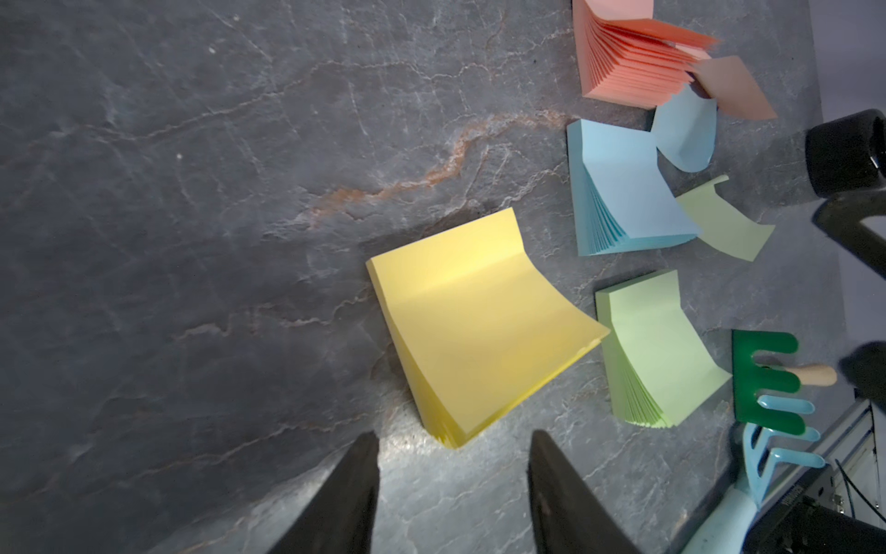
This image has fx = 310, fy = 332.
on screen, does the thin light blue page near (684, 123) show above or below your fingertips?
above
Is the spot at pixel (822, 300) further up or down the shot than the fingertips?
up
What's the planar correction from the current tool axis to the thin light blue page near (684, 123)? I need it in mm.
194 right, 75 up
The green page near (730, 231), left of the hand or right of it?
right
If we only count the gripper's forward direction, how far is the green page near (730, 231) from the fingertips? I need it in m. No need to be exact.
0.20
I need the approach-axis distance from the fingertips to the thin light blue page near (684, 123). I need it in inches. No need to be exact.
8
